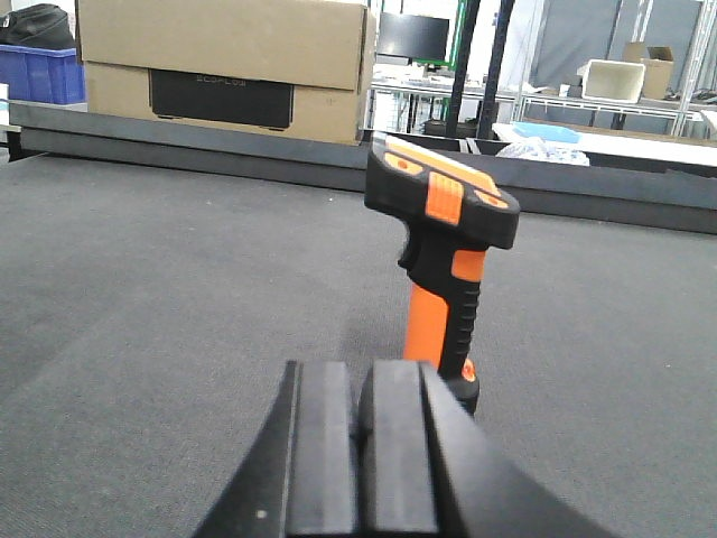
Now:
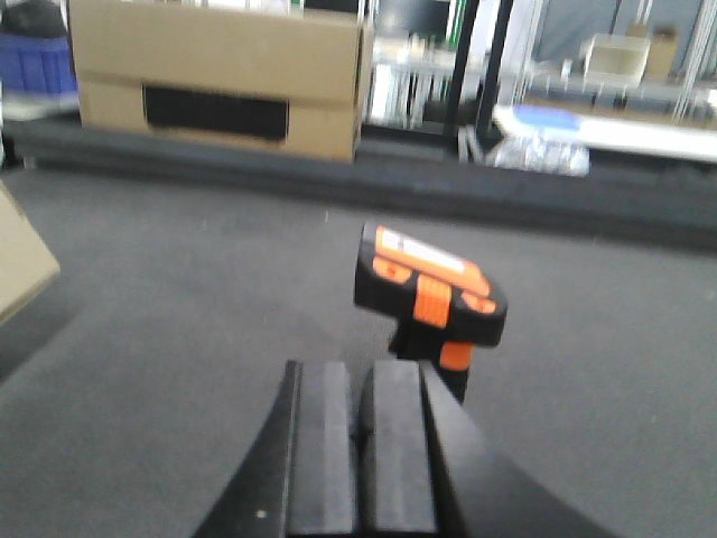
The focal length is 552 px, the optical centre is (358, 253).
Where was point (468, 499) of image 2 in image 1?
on the gripper
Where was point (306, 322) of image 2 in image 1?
[312, 281]
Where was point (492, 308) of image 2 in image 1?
[505, 206]
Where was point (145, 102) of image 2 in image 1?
[151, 90]
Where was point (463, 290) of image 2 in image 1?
[475, 188]
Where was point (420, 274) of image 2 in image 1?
[432, 170]
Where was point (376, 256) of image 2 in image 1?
[388, 151]
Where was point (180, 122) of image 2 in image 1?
[186, 109]
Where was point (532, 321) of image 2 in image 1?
[541, 285]
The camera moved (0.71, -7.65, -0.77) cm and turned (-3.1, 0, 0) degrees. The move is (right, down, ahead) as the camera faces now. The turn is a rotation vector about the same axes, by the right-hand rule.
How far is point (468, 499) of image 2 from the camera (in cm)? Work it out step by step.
Same point in image 1: it moves with the camera, so can't triangulate
Estimated depth: about 7.5 cm
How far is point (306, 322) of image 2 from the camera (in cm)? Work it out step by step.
Same point in image 1: (312, 281)
Lens distortion: small
Without the rotation = (312, 281) rotated by (3.1, 0, 0) degrees = (312, 251)
Parallax in y = 251 - 322 = -71 px
Pixels from centre = 251 - 253 = -2 px
Depth = (focal length * move down - pixels from centre * move ahead) / parallax = (552 * (-7.65) - (-2) * (-0.77)) / (-71) = (-4222.8 - 1.54) / (-71) = -4224.34 / (-71) = 59.5 cm
